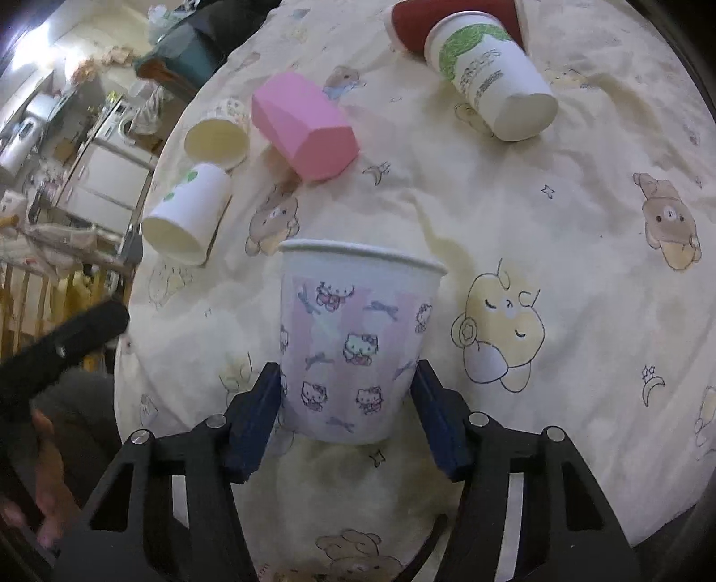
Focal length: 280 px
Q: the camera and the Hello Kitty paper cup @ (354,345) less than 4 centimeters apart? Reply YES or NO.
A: NO
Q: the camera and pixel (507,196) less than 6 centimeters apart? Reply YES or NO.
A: NO
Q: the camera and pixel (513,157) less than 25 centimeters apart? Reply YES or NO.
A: YES
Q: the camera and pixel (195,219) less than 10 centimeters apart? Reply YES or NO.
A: NO
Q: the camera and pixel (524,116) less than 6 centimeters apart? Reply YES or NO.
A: NO
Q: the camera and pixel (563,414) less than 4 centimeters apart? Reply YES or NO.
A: NO
